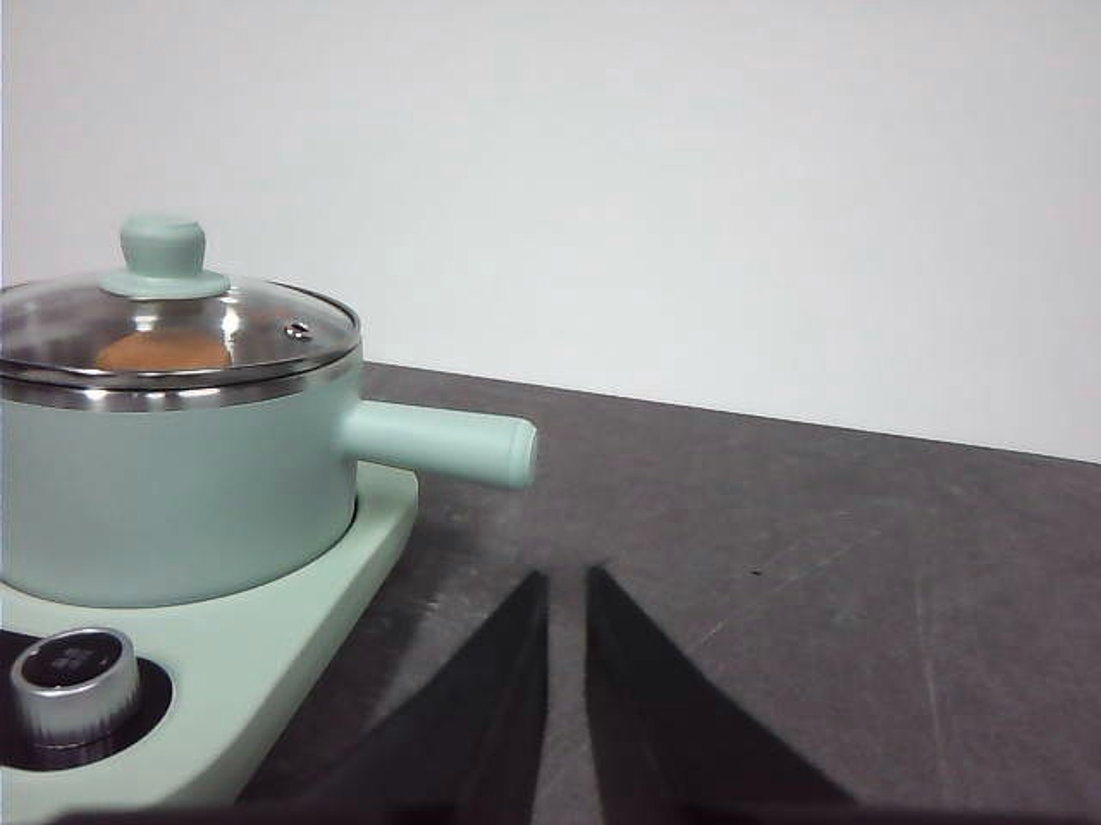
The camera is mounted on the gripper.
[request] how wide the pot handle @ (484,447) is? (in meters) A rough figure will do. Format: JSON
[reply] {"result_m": 0.03}
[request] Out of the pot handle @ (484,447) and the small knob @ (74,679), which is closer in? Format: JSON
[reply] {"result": "small knob"}
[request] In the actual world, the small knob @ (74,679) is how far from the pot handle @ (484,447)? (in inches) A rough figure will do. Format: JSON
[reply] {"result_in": 6}
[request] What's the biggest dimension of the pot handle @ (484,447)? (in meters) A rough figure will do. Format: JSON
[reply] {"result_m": 0.08}
